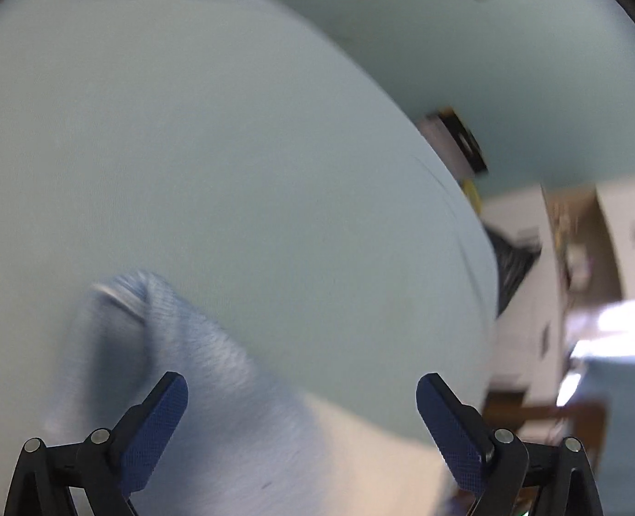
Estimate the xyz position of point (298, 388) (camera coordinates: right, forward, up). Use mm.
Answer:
(-20, 287, -142)

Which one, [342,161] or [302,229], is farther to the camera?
[342,161]

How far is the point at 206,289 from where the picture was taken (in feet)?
0.814

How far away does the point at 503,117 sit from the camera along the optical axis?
113.5 cm

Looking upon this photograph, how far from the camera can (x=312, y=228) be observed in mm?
350

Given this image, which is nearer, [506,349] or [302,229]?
[302,229]

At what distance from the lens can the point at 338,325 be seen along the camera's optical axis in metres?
0.346

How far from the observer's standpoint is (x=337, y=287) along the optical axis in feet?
1.174

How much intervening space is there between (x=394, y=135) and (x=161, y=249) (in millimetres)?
522

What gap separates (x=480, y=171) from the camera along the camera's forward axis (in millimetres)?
1377

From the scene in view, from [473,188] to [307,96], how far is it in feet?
5.110

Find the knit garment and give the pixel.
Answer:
(225, 411)

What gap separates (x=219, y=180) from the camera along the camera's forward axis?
28.0cm

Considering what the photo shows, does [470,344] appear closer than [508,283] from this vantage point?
Yes

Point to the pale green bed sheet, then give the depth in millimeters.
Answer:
(229, 167), 291 millimeters

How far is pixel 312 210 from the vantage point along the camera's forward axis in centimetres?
35.8

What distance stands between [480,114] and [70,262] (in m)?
1.669

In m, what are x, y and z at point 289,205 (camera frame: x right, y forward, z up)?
(-0.033, 0.334, 0.063)

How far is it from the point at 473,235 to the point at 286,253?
0.686m
